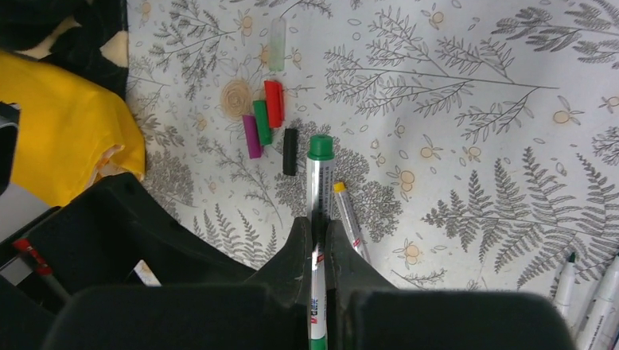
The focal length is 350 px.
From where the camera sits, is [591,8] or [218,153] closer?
[591,8]

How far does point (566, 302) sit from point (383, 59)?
0.214 m

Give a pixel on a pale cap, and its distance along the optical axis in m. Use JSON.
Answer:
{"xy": [277, 44], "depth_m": 0.307}

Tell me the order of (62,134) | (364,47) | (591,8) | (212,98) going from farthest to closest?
(62,134)
(212,98)
(364,47)
(591,8)

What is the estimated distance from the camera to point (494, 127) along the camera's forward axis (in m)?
0.235

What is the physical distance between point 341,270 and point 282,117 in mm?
238

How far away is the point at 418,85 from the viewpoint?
0.255 meters

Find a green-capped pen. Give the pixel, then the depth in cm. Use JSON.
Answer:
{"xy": [320, 199], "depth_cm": 12.8}

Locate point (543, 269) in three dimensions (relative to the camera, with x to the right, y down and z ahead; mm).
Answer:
(163, 66, 229)

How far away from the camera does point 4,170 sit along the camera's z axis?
6.24 inches

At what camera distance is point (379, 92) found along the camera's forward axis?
270 millimetres

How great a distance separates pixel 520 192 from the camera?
231 millimetres

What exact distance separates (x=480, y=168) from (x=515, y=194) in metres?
0.029

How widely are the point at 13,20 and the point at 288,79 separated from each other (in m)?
0.268

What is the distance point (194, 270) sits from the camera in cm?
19.6

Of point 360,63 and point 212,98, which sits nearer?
point 360,63

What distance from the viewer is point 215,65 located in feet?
1.128

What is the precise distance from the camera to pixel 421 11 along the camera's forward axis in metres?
0.249

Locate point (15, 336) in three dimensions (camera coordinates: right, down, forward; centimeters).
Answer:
(-10.2, 5.6, 12.1)
